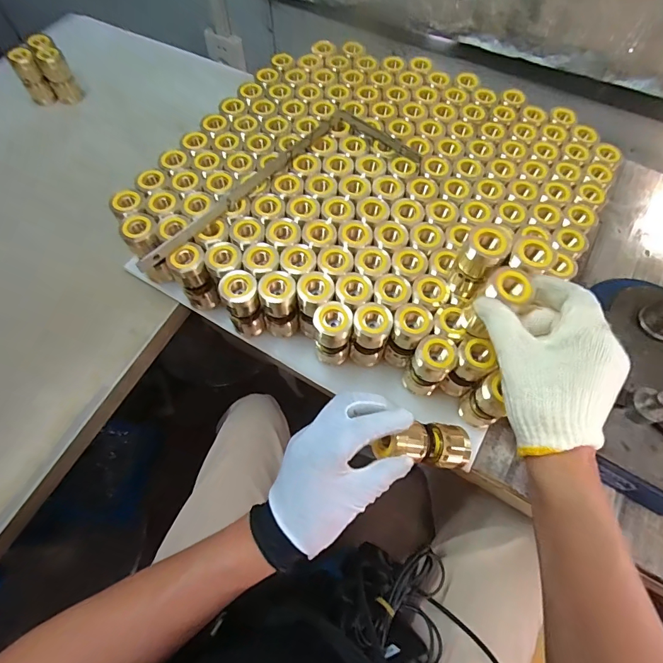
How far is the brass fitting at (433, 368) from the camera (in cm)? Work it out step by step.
Edge pixels: (446, 338), (417, 394)
Actual size ≈ 7.0 cm
Size in the image = √((446 − 417)² + (394 − 338)²) = 63 px
Focal length ≈ 390 px
Distance = focal length × actual size / size in the image = 390 × 7.0 / 63 = 43.3 cm
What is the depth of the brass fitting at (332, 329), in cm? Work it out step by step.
Edge pixels: (333, 301), (333, 364)
Actual size ≈ 7.3 cm
Size in the image = 364 − 301 = 63 px
Distance = focal length × actual size / size in the image = 390 × 7.3 / 63 = 45.2 cm
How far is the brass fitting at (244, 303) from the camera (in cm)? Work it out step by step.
Edge pixels: (235, 270), (247, 337)
Actual size ≈ 8.0 cm
Size in the image = √((247 − 235)² + (337 − 270)²) = 68 px
Distance = focal length × actual size / size in the image = 390 × 8.0 / 68 = 45.9 cm
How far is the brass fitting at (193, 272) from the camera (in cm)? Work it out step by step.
Edge pixels: (180, 247), (214, 308)
Actual size ≈ 8.5 cm
Size in the image = √((214 − 180)² + (308 − 247)²) = 70 px
Distance = focal length × actual size / size in the image = 390 × 8.5 / 70 = 47.4 cm
